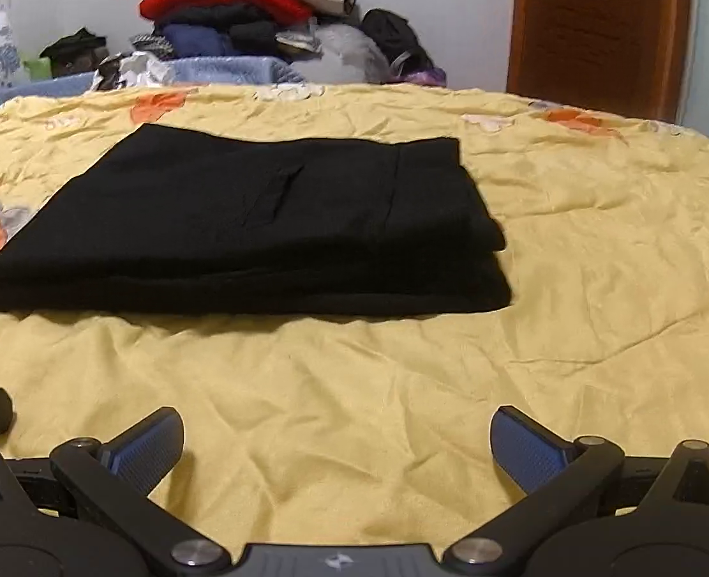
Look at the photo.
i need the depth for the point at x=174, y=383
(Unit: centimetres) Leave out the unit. 16.4
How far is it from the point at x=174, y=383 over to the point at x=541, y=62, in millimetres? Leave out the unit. 2521
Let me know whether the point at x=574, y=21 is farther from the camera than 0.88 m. yes
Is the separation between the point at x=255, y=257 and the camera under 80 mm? no
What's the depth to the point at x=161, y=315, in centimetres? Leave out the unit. 19.6
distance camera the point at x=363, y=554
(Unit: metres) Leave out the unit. 0.056
